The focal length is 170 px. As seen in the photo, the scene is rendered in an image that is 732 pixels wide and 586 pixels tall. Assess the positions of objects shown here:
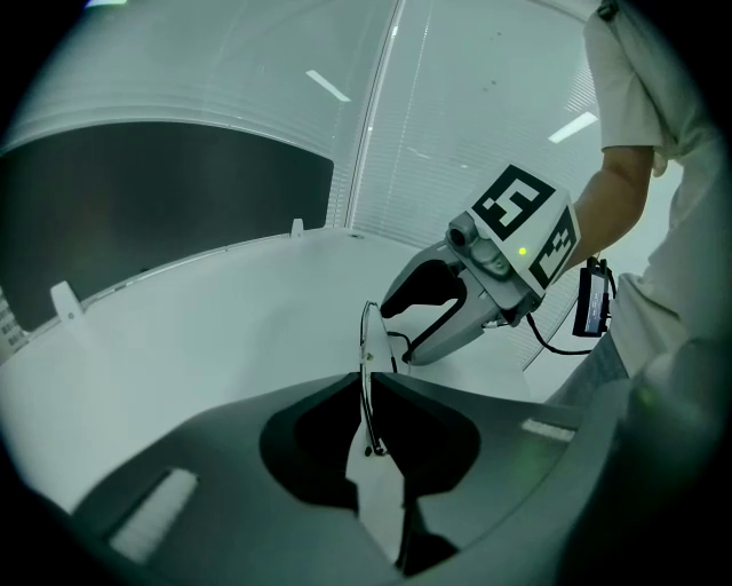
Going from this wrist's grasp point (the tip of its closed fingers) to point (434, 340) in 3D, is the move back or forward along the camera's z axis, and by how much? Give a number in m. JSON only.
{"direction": "forward", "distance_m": 0.029}

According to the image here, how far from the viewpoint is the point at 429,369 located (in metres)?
0.181

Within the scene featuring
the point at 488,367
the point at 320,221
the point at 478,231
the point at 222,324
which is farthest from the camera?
the point at 320,221

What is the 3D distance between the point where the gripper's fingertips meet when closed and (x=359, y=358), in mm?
74

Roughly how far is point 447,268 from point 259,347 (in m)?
0.215

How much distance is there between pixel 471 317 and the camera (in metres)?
0.124

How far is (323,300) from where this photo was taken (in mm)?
256

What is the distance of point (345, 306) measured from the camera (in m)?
0.255

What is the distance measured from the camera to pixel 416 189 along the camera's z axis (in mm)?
640

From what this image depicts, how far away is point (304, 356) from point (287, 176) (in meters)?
0.447

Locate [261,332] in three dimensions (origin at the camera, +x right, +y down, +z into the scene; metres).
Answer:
(-0.121, 0.048, 0.177)

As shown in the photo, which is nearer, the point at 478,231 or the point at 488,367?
the point at 478,231

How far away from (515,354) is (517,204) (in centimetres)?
25.9

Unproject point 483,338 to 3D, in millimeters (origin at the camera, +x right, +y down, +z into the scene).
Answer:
(194, 79, 251)

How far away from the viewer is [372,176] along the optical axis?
0.684 meters

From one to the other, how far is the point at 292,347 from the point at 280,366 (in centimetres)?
2.6

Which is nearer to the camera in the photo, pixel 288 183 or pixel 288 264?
pixel 288 264

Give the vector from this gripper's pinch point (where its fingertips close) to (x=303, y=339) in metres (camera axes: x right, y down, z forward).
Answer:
(-0.080, 0.002, 0.076)

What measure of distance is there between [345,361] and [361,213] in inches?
29.09

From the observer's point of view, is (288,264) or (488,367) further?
(288,264)

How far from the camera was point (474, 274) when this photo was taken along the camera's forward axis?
5.36 inches

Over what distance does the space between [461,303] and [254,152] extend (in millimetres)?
461

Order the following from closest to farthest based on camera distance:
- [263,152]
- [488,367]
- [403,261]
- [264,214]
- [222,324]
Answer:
[222,324] < [488,367] < [263,152] < [264,214] < [403,261]

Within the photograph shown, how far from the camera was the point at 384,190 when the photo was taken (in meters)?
0.691

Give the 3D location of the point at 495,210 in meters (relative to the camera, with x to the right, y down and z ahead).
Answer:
(0.100, -0.063, 0.108)

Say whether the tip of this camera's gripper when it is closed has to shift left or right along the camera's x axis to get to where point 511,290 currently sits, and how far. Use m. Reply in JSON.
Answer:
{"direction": "right", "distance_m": 0.102}

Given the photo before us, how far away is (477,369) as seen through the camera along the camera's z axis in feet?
0.627
